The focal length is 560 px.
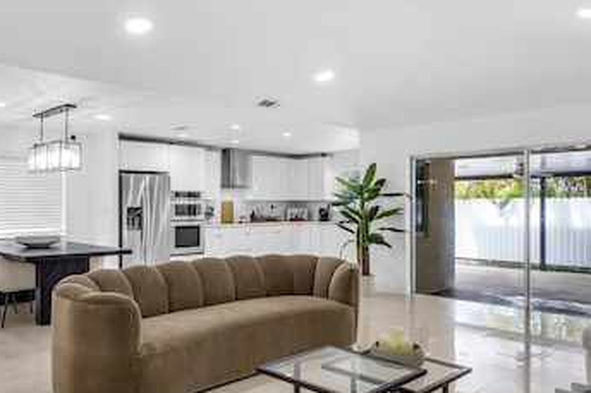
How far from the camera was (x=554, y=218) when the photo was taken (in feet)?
20.7

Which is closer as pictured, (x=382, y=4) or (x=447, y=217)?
(x=382, y=4)

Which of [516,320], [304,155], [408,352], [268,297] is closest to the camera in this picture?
[408,352]

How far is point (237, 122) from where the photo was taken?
7082 mm

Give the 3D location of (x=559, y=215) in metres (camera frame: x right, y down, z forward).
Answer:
(2.78, 0.20, 6.28)

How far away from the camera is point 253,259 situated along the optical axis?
4785 millimetres

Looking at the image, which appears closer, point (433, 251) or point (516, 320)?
point (516, 320)

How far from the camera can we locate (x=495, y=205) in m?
6.74

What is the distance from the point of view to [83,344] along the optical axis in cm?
306

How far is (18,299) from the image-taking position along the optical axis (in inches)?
242

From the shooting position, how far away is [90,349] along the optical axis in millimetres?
3027

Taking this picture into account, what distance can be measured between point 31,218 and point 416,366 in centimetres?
608

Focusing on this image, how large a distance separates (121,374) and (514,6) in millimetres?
3421

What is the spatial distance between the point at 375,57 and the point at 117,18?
2419 mm

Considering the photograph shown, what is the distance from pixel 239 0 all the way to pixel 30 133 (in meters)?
4.68

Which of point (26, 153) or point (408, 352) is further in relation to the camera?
point (26, 153)

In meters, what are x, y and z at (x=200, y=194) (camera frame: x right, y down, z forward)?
(-1.52, -0.03, 8.69)

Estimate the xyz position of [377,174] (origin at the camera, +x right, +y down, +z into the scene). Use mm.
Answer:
(1063, -299, 7622)

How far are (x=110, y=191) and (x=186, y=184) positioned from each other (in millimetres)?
1342

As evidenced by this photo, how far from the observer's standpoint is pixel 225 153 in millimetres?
9522

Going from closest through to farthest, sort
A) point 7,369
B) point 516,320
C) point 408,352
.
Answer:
point 408,352
point 7,369
point 516,320

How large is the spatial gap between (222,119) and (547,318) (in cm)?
420

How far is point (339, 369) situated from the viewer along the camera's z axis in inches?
115
